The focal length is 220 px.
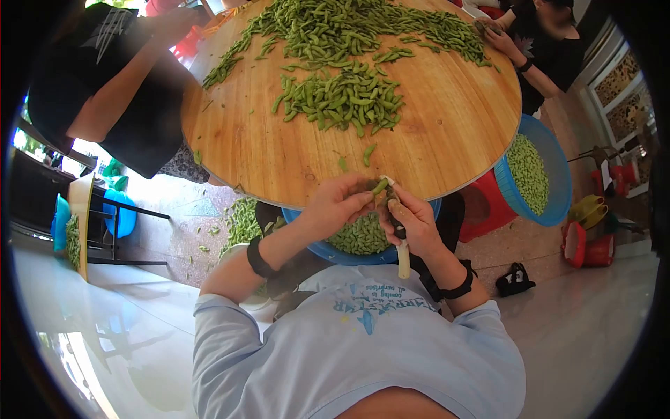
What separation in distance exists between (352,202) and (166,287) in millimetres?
1700

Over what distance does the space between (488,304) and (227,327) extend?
415mm

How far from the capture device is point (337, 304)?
288 mm

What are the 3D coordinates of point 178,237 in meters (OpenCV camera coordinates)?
(-1.164, 0.258, 1.226)

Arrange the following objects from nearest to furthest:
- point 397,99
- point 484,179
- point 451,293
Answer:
point 451,293, point 397,99, point 484,179

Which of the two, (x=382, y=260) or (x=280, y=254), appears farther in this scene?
(x=382, y=260)

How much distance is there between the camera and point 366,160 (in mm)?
389

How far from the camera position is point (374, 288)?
1.120 feet

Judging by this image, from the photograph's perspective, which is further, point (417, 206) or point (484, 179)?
point (484, 179)

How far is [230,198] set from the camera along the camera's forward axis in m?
1.234

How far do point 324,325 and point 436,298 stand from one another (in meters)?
0.258

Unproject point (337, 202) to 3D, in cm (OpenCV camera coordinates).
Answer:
(-0.2, 0.0, 28.5)

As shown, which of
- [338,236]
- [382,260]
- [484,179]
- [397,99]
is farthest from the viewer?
[484,179]

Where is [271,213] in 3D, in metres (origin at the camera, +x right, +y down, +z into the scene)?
(-0.187, 0.032, 0.575)

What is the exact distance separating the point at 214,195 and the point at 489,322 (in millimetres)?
1482

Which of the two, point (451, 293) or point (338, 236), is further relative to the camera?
point (338, 236)

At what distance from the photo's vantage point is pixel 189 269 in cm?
117.1

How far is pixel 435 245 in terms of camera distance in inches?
11.38

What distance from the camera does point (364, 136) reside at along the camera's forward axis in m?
0.408

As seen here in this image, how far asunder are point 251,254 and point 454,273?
32.1cm

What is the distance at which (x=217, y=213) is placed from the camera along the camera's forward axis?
121.7cm

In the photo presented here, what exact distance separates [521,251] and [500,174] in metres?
0.839

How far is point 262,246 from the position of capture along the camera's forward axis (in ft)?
0.967
